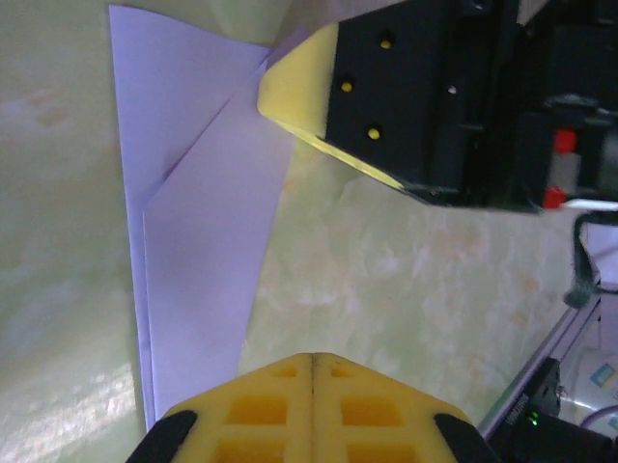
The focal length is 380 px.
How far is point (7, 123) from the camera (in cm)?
9.7
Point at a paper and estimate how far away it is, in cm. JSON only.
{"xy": [179, 72], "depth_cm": 12.6}
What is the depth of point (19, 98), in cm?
9.9
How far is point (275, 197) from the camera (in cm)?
15.6
